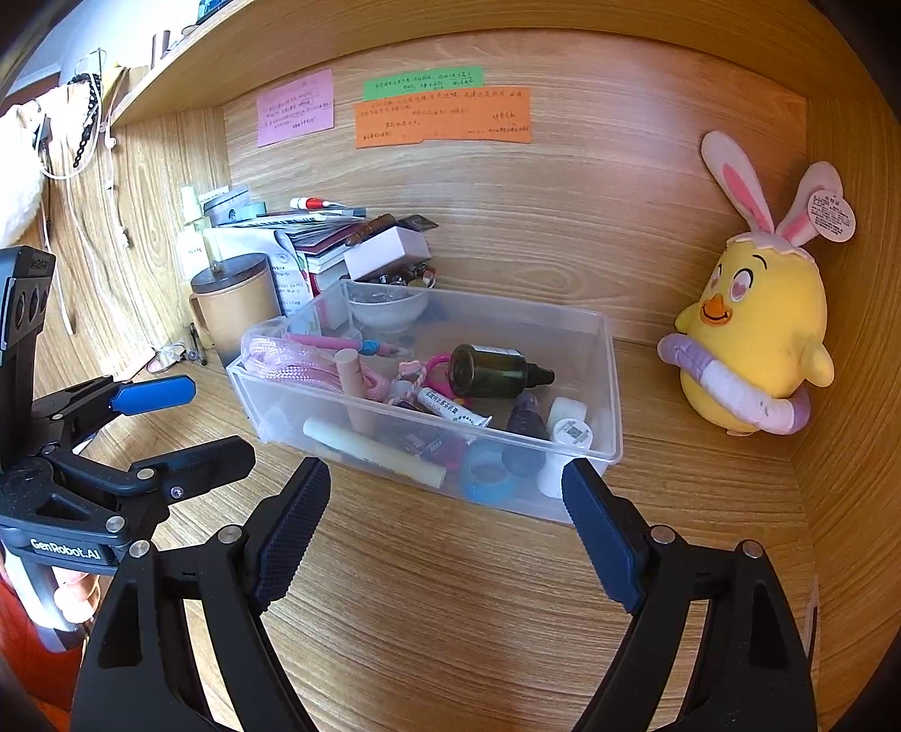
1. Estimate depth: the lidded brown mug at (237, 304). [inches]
It's 11 inches away.
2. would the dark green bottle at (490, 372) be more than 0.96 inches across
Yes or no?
Yes
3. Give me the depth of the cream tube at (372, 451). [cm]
About 22 centimetres.
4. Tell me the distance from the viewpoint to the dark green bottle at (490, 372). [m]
Estimated at 0.26 metres.
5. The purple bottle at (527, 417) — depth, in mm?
That's 221 millimetres.
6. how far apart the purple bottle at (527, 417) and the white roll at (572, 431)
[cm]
The distance is about 3 centimetres.
